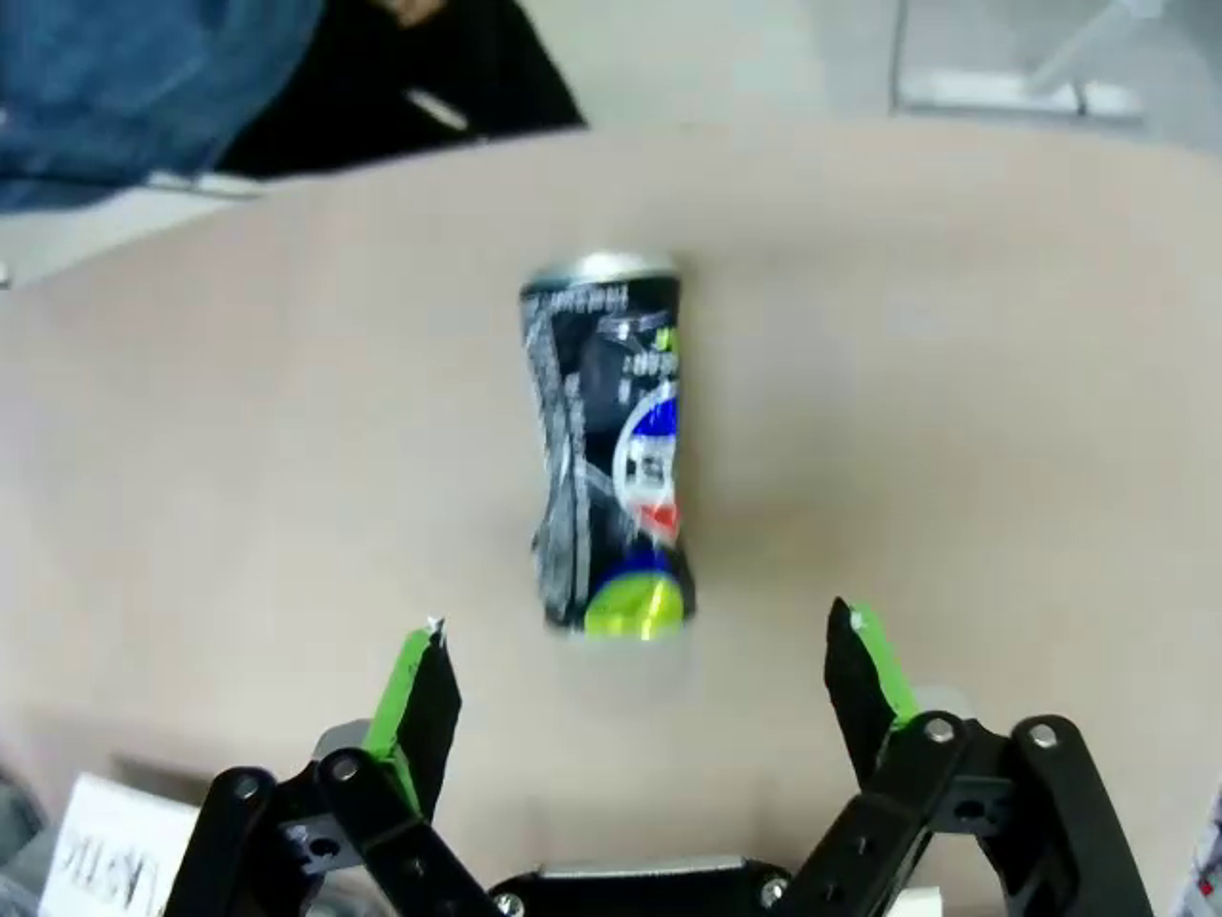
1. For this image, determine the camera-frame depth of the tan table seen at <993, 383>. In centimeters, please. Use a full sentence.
The depth of the tan table seen at <993, 383> is 21.7 cm.
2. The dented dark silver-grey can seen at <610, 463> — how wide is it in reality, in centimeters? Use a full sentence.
A grasp on the dented dark silver-grey can seen at <610, 463> requires a jaw opening of about 3.9 cm.
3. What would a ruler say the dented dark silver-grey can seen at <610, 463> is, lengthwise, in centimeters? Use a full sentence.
The longest visible dimension of the dented dark silver-grey can seen at <610, 463> is 11.1 cm.
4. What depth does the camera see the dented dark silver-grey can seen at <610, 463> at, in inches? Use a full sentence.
The dented dark silver-grey can seen at <610, 463> sits 7.9 in from the camera.
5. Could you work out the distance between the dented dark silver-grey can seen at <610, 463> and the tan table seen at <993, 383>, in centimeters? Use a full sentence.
The straight-line distance between the dented dark silver-grey can seen at <610, 463> and the tan table seen at <993, 383> is 13.8 cm.
